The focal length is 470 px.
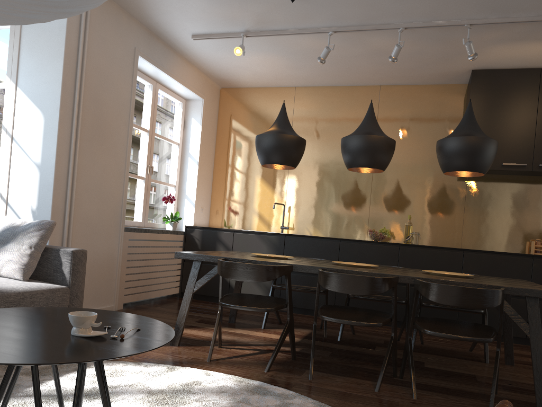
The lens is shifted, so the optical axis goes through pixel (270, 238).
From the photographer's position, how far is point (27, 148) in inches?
148

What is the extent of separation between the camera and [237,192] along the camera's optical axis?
246 inches

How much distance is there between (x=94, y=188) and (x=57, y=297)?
4.57ft

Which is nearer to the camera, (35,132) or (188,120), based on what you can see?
(35,132)

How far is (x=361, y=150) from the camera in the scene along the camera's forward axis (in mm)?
3399

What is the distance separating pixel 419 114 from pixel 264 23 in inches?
89.2

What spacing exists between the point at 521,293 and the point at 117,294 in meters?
3.47

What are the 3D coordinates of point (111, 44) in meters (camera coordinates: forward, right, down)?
(4.17, -1.42, -1.73)

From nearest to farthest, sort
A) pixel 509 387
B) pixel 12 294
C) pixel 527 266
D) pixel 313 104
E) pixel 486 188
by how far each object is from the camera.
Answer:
pixel 12 294, pixel 509 387, pixel 527 266, pixel 486 188, pixel 313 104

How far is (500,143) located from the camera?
4.85 metres

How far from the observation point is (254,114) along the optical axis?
620cm

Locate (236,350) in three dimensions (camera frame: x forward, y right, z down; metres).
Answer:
(3.43, -0.25, 0.81)

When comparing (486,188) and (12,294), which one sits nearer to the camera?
(12,294)

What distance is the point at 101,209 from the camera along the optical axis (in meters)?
4.24

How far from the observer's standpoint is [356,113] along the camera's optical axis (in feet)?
19.0

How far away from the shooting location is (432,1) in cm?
367

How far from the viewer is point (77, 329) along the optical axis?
155 centimetres

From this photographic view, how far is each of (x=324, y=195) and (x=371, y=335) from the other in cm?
211

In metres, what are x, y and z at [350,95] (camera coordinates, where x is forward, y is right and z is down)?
(5.81, 0.99, -1.78)

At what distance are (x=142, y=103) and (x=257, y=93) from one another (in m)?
47.5

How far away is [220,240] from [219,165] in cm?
129

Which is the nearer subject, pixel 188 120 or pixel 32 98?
pixel 32 98

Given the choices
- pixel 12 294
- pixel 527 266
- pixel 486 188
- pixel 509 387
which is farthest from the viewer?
pixel 486 188
